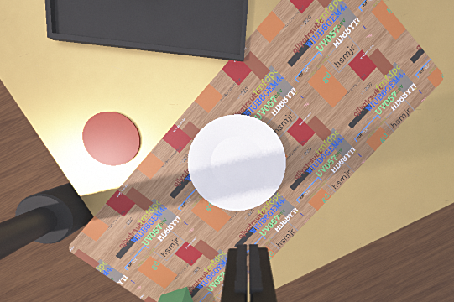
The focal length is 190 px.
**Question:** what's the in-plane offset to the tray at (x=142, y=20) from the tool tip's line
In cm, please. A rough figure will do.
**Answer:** For a straight-on approach to the tray, shift the end effector 16 cm left and 24 cm up.

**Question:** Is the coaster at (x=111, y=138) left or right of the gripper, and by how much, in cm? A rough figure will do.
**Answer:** In the left-right direction, the coaster is displaced from the claw by 23 cm left.

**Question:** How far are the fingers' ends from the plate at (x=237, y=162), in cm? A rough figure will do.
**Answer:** The plate is located 24 cm from the end effector's fingertips.

